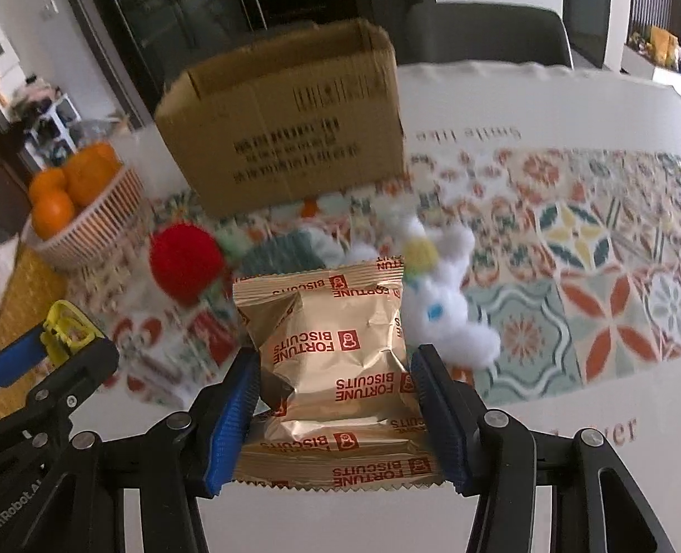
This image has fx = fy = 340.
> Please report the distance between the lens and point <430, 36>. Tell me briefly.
In camera coordinates, point <430, 36> has a depth of 21.2 inches.
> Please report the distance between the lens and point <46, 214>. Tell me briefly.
In camera coordinates, point <46, 214> has a depth of 12.6 inches.
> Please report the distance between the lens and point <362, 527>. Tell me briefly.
In camera coordinates, point <362, 527> has a depth of 7.4 inches.
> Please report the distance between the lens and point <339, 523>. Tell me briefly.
In camera coordinates, point <339, 523> has a depth of 7.6 inches.
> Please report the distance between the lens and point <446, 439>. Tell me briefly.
In camera coordinates, point <446, 439> has a depth of 3.1 inches.
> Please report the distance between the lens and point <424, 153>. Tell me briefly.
In camera coordinates, point <424, 153> has a depth of 15.3 inches.
